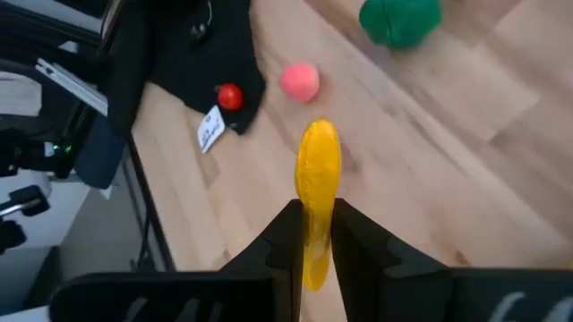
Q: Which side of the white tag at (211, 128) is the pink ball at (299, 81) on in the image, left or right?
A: right
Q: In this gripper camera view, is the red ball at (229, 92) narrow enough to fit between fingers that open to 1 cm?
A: Nope.
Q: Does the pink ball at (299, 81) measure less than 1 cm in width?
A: Nope.
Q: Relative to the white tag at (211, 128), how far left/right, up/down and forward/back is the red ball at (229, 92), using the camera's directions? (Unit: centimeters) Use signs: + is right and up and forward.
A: (2.8, 3.1, -3.9)
